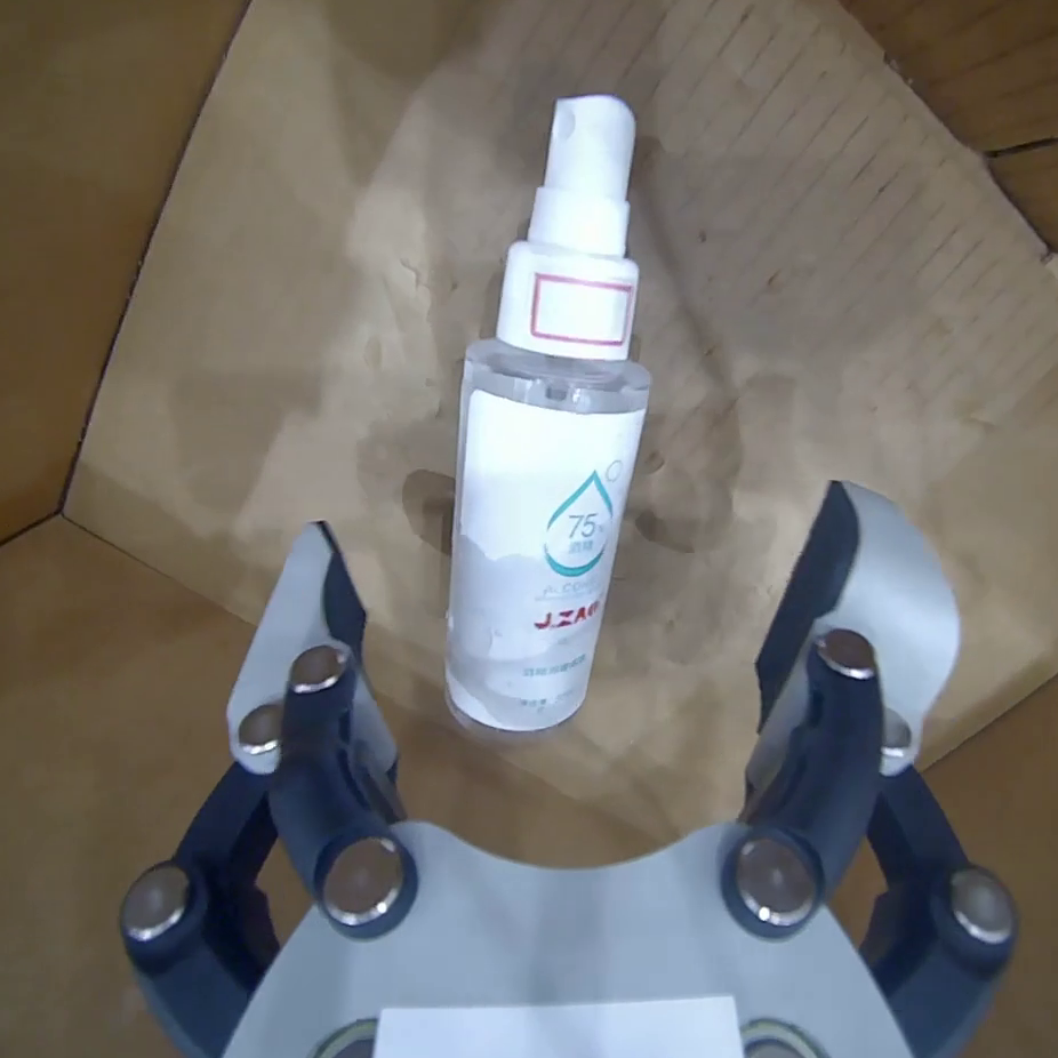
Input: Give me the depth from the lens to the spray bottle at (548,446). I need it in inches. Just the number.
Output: 4
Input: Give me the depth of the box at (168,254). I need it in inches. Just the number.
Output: 5
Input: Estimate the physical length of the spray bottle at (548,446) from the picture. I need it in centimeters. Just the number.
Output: 13
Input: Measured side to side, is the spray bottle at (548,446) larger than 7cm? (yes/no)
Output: No.
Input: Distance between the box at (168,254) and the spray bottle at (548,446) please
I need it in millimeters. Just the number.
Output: 107
